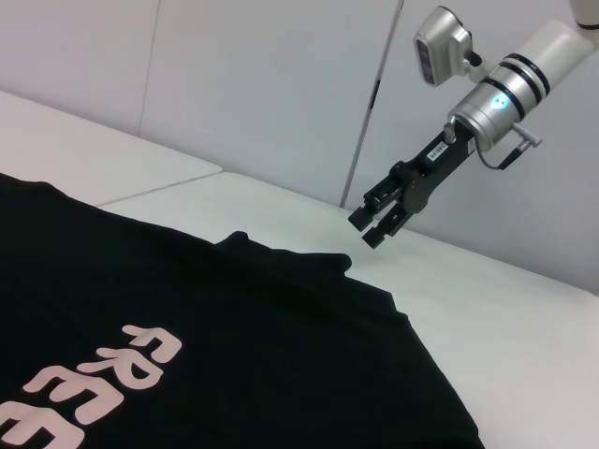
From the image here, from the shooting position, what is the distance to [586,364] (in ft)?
1.778

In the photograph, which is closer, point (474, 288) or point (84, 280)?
point (84, 280)

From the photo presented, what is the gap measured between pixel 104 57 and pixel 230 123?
235mm

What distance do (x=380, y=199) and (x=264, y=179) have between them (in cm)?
33.8

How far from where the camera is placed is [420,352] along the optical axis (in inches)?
18.26

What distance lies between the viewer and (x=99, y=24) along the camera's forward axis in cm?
89.8

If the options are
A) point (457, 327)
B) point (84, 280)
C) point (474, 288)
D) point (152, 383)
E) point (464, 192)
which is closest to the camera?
point (152, 383)

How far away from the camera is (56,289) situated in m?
0.426

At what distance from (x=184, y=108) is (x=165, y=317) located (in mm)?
531

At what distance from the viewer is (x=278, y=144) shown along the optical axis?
0.852 metres

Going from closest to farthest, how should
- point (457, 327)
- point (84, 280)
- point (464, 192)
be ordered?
point (84, 280)
point (457, 327)
point (464, 192)

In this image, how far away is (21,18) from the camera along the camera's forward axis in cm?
93.9

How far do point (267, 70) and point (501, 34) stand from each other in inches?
12.47

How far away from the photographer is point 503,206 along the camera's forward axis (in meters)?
0.772

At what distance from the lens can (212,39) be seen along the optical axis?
0.843 m

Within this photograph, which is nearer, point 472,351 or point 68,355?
point 68,355

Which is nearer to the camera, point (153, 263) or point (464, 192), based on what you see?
point (153, 263)

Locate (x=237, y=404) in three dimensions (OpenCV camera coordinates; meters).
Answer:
(-0.034, 0.109, 0.353)

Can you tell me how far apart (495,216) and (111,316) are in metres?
0.553

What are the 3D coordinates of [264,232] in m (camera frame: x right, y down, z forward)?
(-0.034, 0.005, 0.667)

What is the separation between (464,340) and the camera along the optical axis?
525mm

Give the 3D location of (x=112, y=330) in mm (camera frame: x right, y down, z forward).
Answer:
(-124, 71, 394)

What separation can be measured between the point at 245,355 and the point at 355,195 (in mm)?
468
